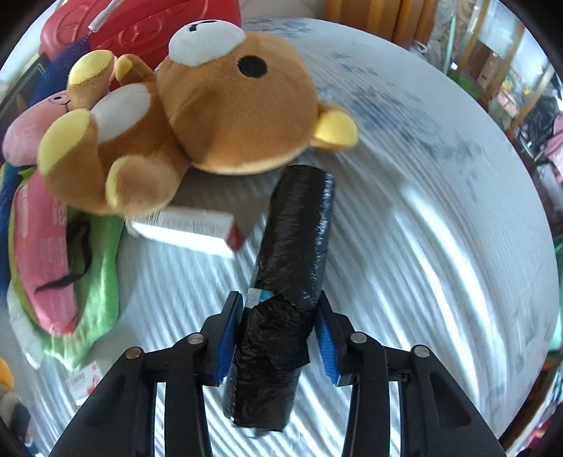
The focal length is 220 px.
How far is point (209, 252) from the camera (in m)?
0.14
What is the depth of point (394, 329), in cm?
11.7
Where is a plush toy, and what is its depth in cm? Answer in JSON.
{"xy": [229, 103], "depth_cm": 8.3}
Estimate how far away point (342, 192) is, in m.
0.15
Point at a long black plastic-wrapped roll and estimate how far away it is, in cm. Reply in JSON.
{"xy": [276, 324], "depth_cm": 9.4}
